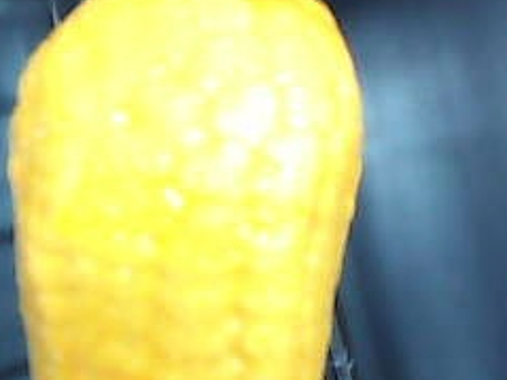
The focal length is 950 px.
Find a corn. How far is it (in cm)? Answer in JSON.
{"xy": [187, 134], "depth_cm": 8.7}
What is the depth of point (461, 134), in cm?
29.2
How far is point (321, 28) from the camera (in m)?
0.095
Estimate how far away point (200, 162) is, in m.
0.087
